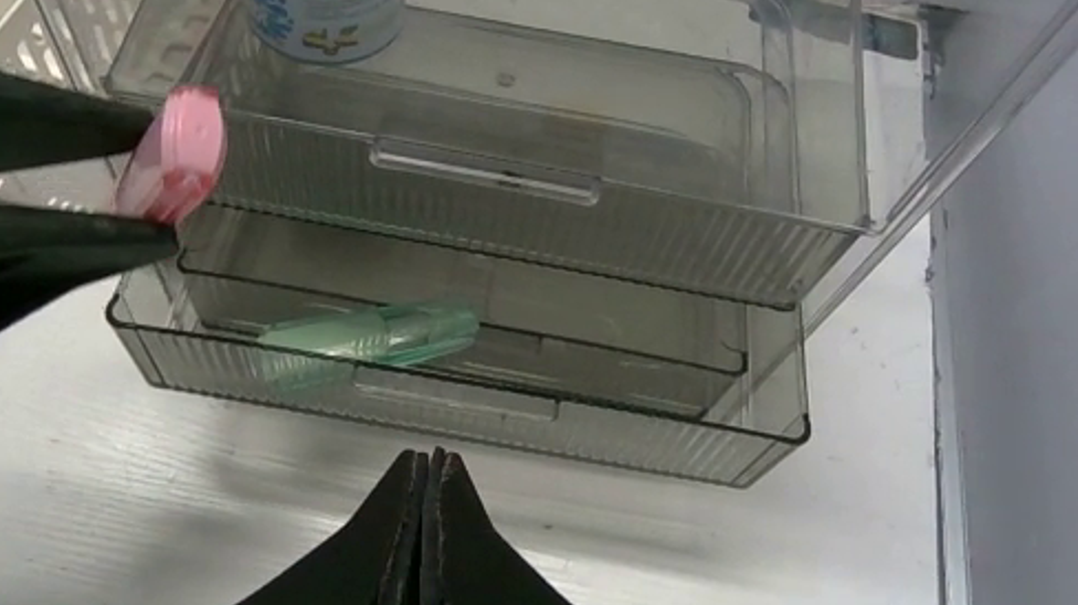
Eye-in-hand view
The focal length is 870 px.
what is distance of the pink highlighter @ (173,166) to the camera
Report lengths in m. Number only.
0.192
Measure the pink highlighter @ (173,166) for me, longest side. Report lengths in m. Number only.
0.035
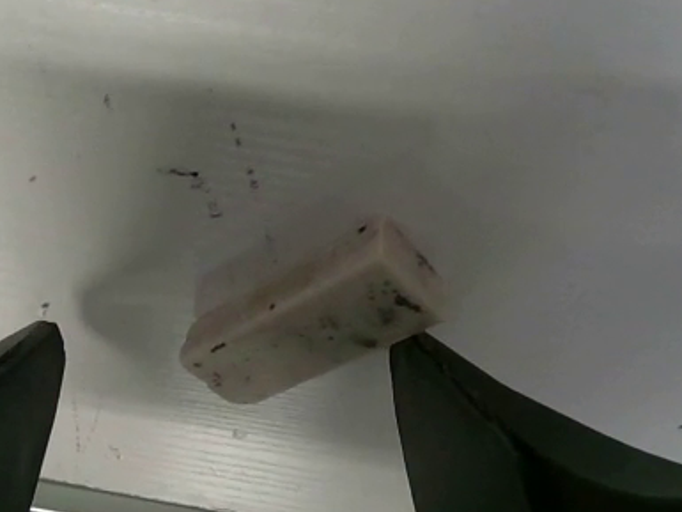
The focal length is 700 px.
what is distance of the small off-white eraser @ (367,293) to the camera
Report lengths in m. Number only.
0.126
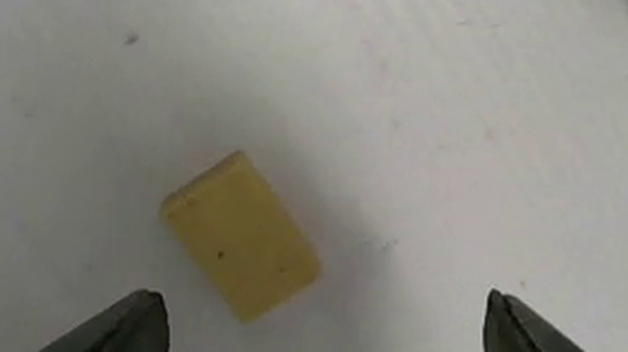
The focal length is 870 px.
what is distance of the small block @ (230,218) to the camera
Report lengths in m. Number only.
0.189
